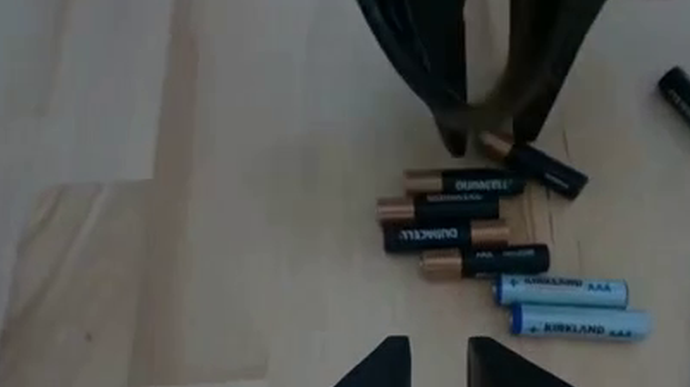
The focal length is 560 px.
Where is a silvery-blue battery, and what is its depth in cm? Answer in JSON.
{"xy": [575, 322], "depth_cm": 17.9}
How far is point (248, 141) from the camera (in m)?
0.218
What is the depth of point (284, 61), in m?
0.233
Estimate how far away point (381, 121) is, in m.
0.221
